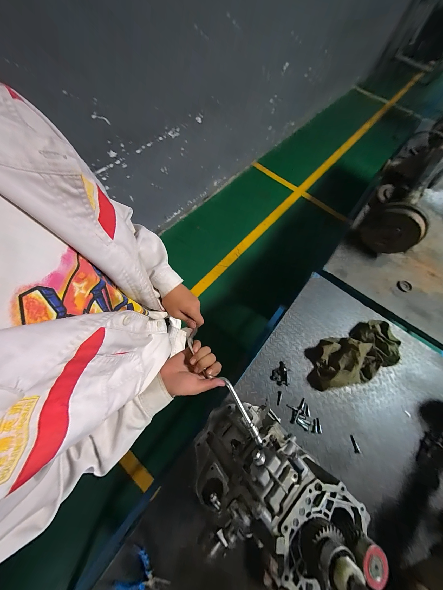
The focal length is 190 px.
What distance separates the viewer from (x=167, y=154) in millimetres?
1354

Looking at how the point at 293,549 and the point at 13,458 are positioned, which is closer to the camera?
the point at 13,458

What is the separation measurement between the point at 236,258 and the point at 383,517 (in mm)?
1673

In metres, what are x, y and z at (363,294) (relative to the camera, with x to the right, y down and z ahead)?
(0.708, -0.005, 0.953)

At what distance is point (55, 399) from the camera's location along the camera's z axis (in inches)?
8.09

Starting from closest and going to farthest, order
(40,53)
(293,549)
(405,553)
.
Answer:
(293,549) → (405,553) → (40,53)

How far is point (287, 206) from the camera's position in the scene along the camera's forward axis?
2.03 meters

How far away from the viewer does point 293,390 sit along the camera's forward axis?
2.558ft

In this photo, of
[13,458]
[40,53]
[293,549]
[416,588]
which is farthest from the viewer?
[40,53]

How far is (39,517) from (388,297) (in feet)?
4.43

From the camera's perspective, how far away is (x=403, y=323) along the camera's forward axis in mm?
922

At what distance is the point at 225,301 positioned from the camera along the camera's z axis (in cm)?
172.8

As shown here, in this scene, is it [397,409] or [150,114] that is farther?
[150,114]

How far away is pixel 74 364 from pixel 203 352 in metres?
0.25

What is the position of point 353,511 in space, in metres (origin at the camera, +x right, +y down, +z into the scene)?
(0.265, 0.435, 0.383)

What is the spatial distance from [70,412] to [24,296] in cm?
14.1

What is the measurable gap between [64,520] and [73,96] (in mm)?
2317

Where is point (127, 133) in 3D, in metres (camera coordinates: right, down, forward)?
(-0.534, -0.918, 1.082)

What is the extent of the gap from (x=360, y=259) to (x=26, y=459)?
1.34 meters

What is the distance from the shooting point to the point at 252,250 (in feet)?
6.26

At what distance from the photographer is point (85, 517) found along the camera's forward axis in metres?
1.15

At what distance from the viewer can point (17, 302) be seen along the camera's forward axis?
17.4cm

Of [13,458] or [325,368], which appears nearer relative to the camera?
[13,458]
